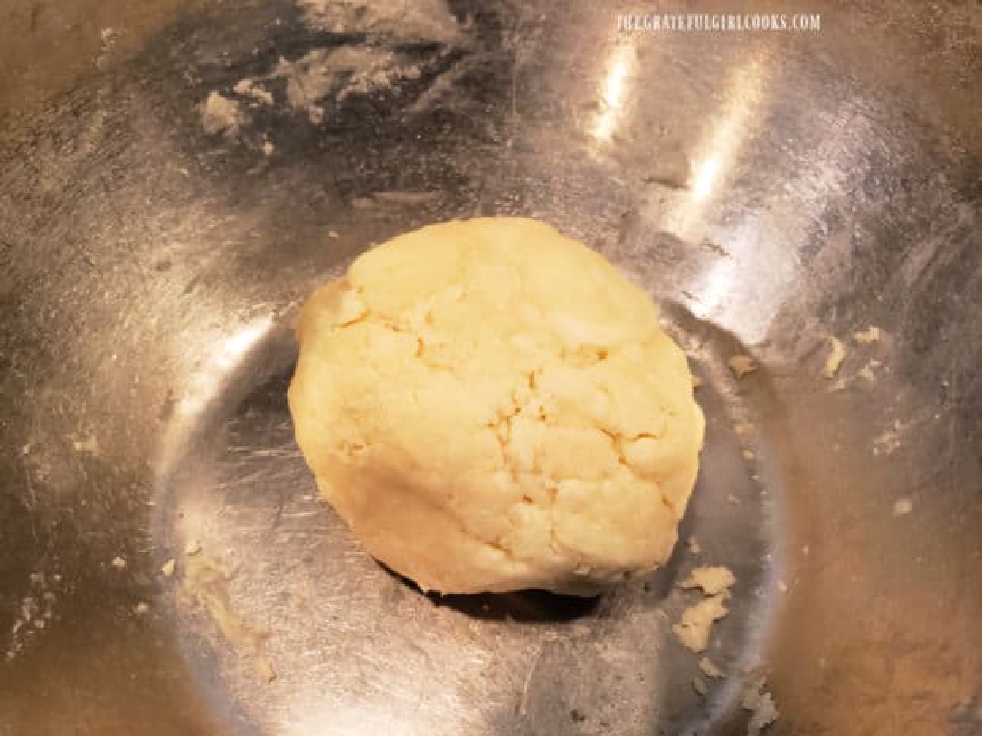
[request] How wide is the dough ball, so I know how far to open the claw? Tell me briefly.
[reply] The width of the dough ball is 10.4 centimetres.
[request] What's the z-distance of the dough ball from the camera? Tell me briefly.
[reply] The dough ball sits 36.0 centimetres from the camera.
